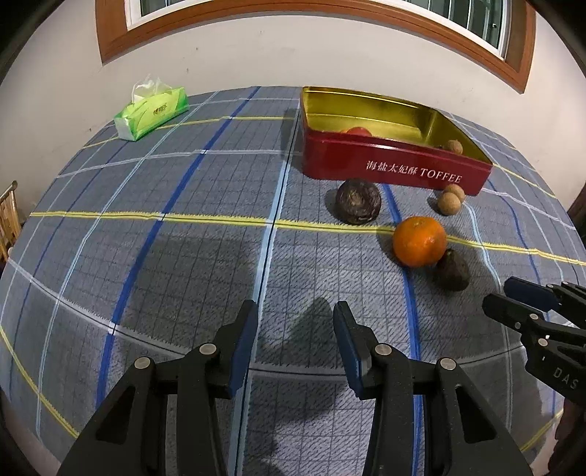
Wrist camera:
<question>Does the green tissue pack sit sideways between the dark fruit at x=357, y=197 and the image's right edge?</question>
<answer>No</answer>
<question>Sweeping a sheet leftward across the whole view, which ends up covered last: the dark fruit at x=357, y=197 or the green tissue pack?</question>
<answer>The green tissue pack</answer>
<question>Comparing closeness to the camera, which of these claims is a mistake: the green tissue pack is nearer or the dark fruit at x=357, y=197 is nearer?</question>
<answer>The green tissue pack is nearer</answer>
<question>If a point cloud filter discards everything nearer than a cutoff distance, which of the green tissue pack or the dark fruit at x=357, y=197 could survive while the other is cut?</question>
<answer>The green tissue pack</answer>
<question>If objects were handed over in order from the top of the image to the bottom, which of the green tissue pack or the dark fruit at x=357, y=197 would be handed over first?</question>
<answer>The green tissue pack</answer>
